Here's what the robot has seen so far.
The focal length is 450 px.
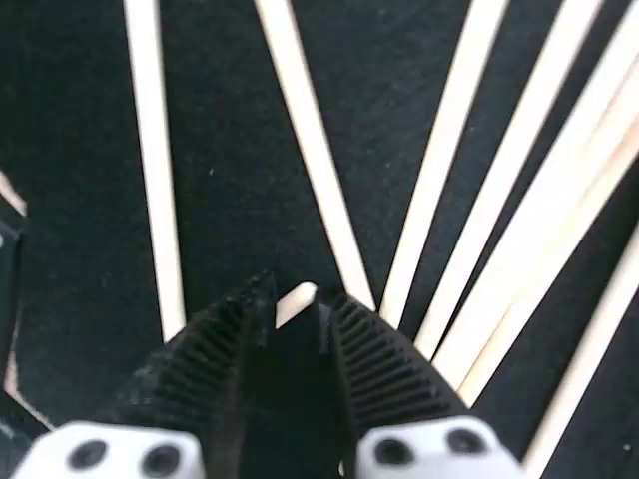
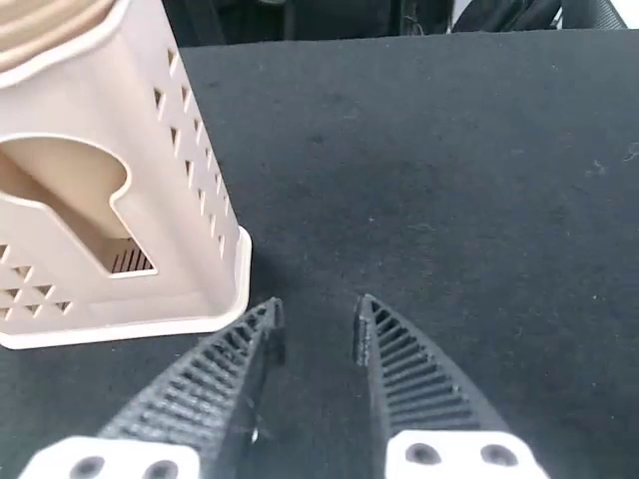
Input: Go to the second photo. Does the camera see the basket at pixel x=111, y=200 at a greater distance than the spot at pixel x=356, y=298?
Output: No.
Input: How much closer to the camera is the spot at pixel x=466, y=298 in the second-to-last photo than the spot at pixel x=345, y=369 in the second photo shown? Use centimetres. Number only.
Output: 9.4
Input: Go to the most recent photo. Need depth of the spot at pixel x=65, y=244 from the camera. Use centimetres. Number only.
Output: 17.4
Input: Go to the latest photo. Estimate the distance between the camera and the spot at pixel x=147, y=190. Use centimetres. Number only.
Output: 15.9
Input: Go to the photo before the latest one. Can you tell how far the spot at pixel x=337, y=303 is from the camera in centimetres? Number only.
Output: 11.7
